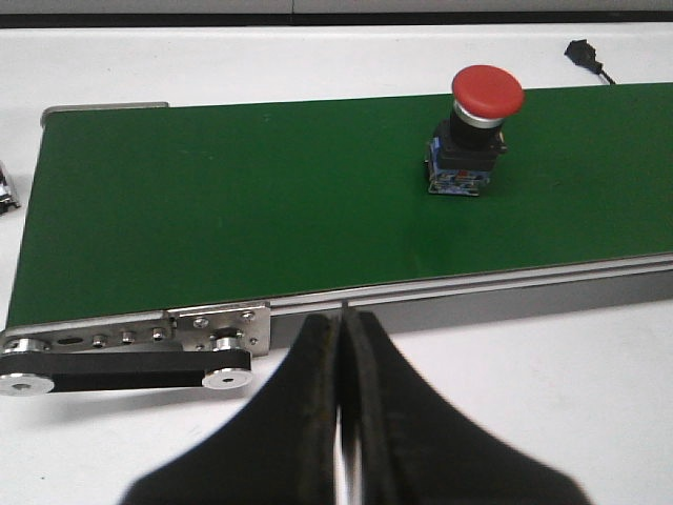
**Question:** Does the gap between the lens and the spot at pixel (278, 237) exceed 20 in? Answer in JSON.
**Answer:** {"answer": false}

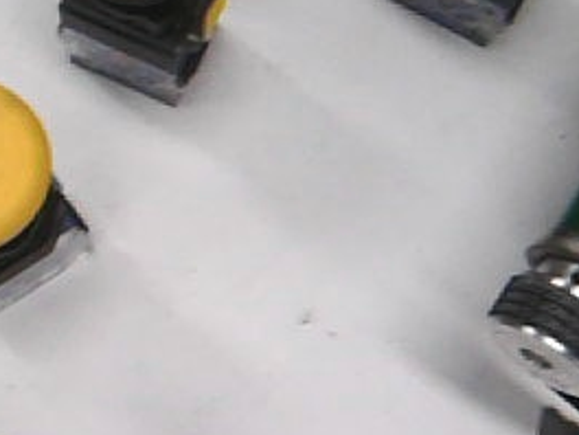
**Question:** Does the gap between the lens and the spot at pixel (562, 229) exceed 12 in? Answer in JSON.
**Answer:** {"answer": false}

